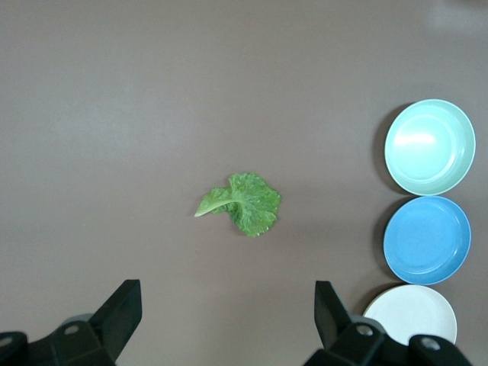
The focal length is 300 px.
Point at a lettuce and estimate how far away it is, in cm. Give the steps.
Pixel: (242, 203)
Opposite edges: (211, 189), (277, 214)
Size in the image = sqrt((277 - 211)^2 + (214 - 189)^2) = 71 px
Real size: about 14.4 cm
Depth = focal length * real size / size in the image = 300 * 14.4 / 71 = 60.8 cm
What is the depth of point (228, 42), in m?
0.58
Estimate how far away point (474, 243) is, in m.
0.67
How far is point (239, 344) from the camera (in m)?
0.65
